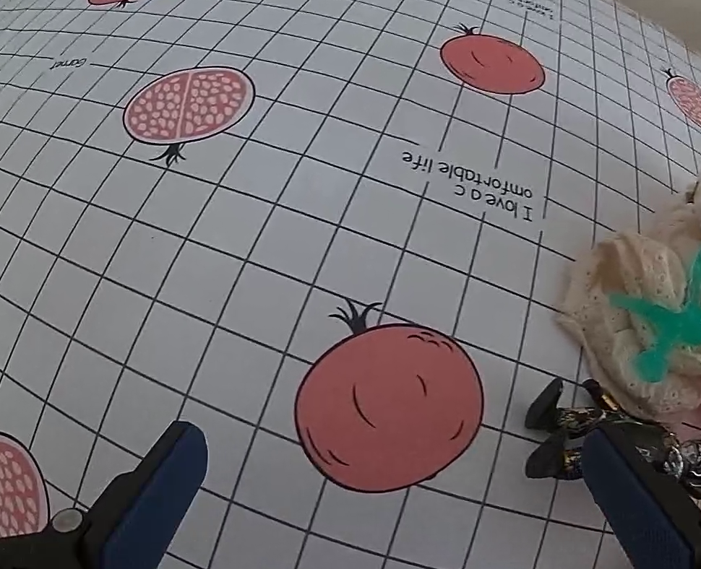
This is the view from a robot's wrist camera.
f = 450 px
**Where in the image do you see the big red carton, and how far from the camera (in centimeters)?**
I don't see a big red carton.

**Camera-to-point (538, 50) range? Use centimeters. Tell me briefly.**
27.2 centimeters, roughly.

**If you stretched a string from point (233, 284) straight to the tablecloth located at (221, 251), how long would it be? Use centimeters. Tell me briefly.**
approx 1.6 centimeters

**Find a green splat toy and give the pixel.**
(676, 323)

